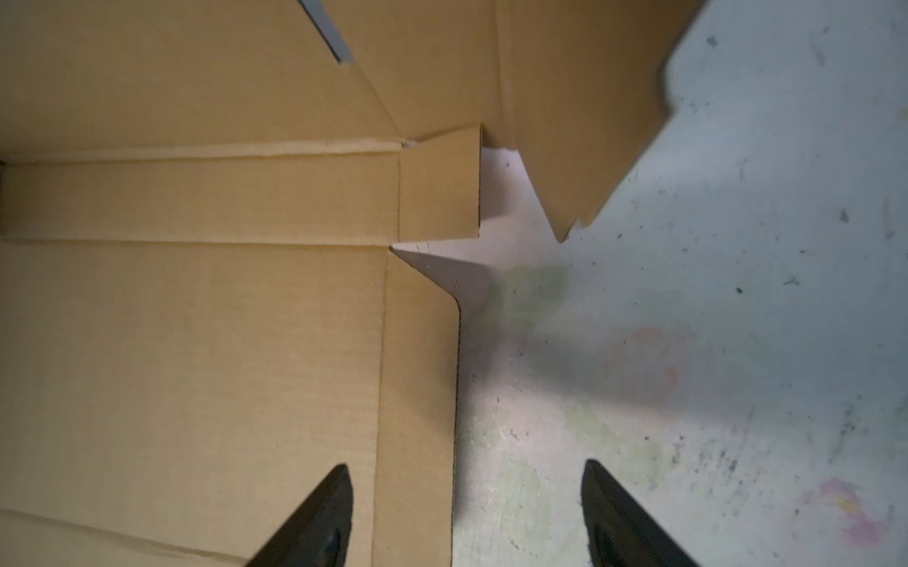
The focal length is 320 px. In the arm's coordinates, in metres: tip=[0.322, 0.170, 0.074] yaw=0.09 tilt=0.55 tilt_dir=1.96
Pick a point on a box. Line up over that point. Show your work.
Box: at (228, 349)
Going straight down, the gripper lands at: (483, 412)
Error right in the picture ≈ -0.143 m
Error up in the picture ≈ 0.025 m
Picture right, in the arm's axes = (cos(yaw), sin(yaw)) = (cos(0.09), sin(0.09)) = (0.996, 0.090)
Picture up, in the arm's axes = (-sin(yaw), cos(yaw)) = (-0.090, 0.996)
Move = error right × picture right + error up × picture up = -0.143 × (0.996, 0.090) + 0.025 × (-0.090, 0.996) = (-0.145, 0.012) m
Goal = tip + move = (0.322, 0.170) + (-0.145, 0.012) = (0.177, 0.182) m
Length of the move = √((-0.145)² + 0.012²) = 0.145 m
Lined up already (within 0.02 m)? 0.145 ≥ 0.02, so no
